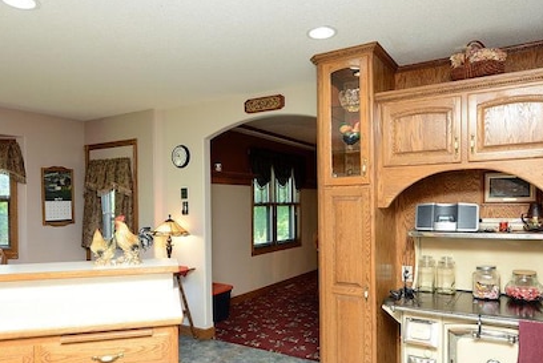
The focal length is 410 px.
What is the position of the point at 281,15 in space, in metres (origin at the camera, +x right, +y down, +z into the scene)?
(0.06, -0.97, 2.50)

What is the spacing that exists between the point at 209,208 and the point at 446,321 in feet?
9.24

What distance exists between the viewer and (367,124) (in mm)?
2961

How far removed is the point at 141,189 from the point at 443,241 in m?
3.38

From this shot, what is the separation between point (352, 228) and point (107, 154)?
11.7 ft

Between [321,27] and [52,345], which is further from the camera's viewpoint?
[321,27]

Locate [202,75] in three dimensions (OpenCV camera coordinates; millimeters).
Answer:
(-581, -894, 3586)

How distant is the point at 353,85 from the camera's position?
10.1 feet

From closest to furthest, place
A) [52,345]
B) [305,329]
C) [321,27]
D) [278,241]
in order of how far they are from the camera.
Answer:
1. [52,345]
2. [321,27]
3. [305,329]
4. [278,241]

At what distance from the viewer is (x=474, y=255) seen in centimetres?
303

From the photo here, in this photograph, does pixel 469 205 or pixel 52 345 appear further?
pixel 469 205

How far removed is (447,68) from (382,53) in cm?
57

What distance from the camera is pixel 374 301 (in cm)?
286

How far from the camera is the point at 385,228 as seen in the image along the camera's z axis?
3056 mm

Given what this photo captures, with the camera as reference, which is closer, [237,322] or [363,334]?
[363,334]

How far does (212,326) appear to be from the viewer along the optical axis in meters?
4.53

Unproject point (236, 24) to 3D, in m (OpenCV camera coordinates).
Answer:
(-0.22, -0.96, 2.62)

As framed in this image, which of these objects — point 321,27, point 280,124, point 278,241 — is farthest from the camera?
point 278,241

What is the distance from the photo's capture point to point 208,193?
4607mm

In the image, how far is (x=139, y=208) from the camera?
4.90m

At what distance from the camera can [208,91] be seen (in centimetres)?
409

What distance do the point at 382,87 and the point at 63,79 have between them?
271 centimetres

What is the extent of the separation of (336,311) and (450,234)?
38.9 inches
